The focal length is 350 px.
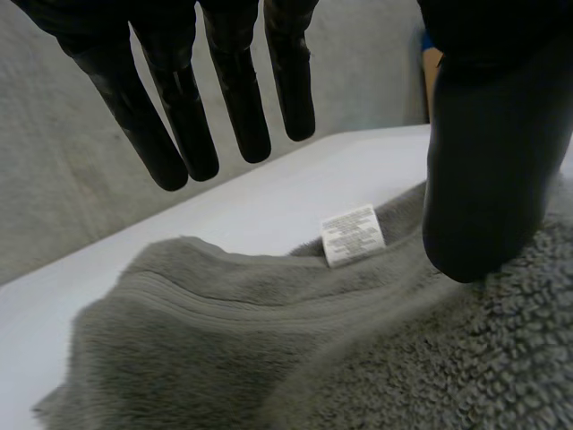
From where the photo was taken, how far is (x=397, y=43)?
115.0 centimetres

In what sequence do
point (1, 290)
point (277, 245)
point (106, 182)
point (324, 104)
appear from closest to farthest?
point (277, 245) → point (1, 290) → point (106, 182) → point (324, 104)

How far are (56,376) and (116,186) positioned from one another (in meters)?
0.402

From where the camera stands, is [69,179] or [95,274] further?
[69,179]

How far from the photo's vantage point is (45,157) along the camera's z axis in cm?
53.2

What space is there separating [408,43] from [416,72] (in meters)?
0.106

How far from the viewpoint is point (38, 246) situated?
537mm

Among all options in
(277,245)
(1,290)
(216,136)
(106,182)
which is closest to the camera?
(277,245)

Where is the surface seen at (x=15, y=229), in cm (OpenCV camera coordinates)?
(-40.3, 1.8, 51.6)

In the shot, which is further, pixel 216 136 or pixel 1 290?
pixel 216 136

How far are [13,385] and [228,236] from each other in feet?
0.823

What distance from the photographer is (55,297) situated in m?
0.413

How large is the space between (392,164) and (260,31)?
1.518ft

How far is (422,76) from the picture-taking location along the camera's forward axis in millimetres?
1291

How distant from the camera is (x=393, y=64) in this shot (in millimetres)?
1153

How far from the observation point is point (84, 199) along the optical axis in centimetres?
57.5

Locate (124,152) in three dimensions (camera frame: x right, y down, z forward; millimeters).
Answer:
(-285, -114, 610)

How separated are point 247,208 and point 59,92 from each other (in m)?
0.340

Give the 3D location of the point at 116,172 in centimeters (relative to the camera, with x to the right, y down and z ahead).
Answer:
(-29.5, -7.9, 60.5)

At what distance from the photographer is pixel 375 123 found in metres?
1.119

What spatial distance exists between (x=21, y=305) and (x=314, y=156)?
1.829 feet

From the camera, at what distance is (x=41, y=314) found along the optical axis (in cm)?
37.8

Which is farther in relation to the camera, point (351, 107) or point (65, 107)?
point (351, 107)
